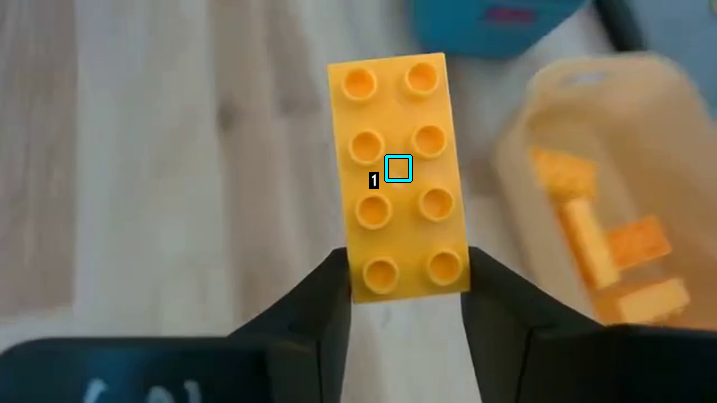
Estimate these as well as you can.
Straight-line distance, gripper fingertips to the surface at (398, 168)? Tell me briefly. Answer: The separation between the fingertips and the surface at (398, 168) measures 3.2 cm.
